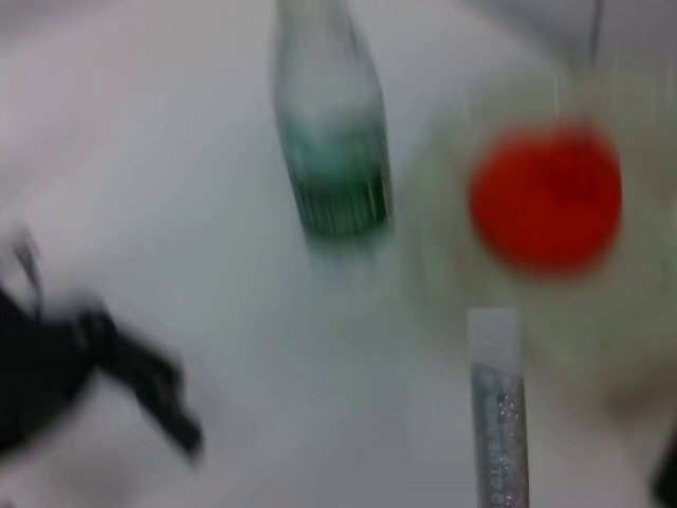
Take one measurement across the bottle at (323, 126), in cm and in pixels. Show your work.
Physical span ≈ 5.9 cm
Endpoints: (278, 132), (385, 120)
Span in pixels = √((385 - 278)² + (132 - 120)²) = 108 px
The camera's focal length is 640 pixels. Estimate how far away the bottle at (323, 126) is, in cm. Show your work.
Depth = focal length · physical span / span in pixels = 640 · 5.9 / 108 = 35.0 cm
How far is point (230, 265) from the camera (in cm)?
44.2
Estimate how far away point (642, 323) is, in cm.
36.4
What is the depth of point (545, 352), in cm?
36.5
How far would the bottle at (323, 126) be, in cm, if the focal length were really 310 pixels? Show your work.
Depth = focal length · physical span / span in pixels = 310 · 5.9 / 108 = 16.9 cm
